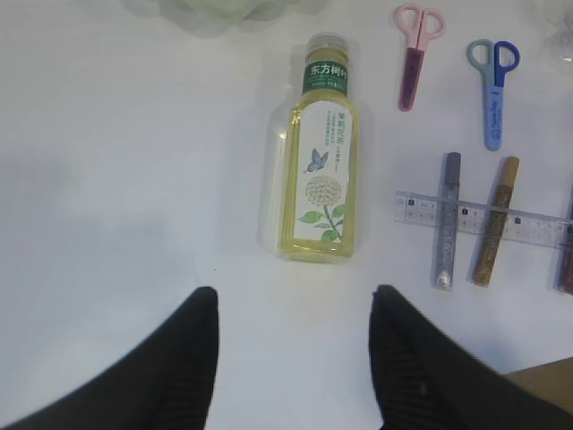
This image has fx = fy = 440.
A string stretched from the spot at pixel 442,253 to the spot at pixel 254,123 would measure twenty-one centimetres.
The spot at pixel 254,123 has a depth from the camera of forty-two centimetres.
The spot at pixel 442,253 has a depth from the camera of forty centimetres.
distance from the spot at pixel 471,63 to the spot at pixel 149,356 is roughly forty-seven centimetres
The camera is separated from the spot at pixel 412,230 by forty-one centimetres.
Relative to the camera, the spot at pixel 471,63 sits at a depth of forty-six centimetres.
